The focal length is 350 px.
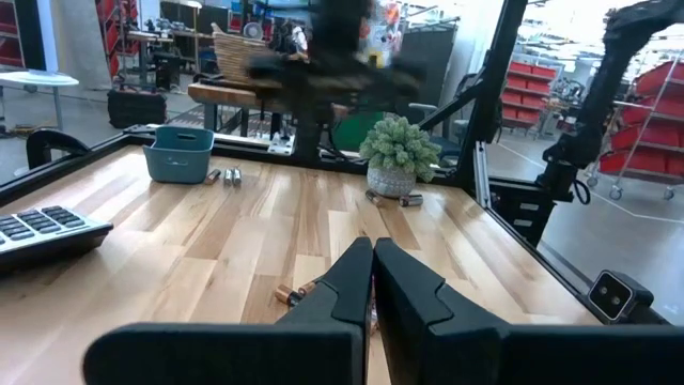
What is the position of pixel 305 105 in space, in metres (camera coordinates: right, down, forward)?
(-0.039, -0.090, 0.346)

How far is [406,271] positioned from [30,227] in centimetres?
44.9

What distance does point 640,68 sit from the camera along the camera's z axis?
3739 mm

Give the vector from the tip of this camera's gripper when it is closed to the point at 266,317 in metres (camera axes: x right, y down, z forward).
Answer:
(-0.085, 0.098, 0.223)

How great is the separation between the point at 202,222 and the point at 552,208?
79.3 cm

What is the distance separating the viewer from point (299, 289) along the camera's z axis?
37.3 cm

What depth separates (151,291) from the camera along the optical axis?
1.112ft

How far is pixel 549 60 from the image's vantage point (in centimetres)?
442.7

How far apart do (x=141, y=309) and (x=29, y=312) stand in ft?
0.279

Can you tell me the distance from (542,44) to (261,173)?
496.5cm

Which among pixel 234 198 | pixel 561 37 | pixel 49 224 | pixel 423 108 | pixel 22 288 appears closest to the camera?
pixel 22 288

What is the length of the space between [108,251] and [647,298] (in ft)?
1.993

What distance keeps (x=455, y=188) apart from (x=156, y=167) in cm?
60.8

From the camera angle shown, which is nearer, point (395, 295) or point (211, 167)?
point (395, 295)

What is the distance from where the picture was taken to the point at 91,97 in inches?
166.07

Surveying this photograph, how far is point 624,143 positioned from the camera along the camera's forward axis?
4004 mm

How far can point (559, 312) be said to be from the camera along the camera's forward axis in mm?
413

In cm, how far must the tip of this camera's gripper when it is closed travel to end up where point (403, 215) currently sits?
50.5

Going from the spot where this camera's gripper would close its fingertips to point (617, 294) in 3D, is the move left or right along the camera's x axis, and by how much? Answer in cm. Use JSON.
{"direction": "right", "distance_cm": 31.1}

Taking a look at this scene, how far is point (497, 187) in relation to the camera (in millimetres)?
783

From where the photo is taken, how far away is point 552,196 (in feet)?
2.717

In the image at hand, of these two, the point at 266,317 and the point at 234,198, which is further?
the point at 234,198

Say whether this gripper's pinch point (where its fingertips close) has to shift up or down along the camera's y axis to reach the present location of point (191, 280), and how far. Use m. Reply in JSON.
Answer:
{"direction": "down", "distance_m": 0.071}

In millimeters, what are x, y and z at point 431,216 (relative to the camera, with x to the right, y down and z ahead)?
(157, 38, 626)

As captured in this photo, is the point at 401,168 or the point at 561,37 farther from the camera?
the point at 561,37

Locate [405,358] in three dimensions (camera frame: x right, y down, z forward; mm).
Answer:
(12, 33, 70)

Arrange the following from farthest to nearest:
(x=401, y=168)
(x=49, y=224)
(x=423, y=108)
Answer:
(x=423, y=108) → (x=401, y=168) → (x=49, y=224)
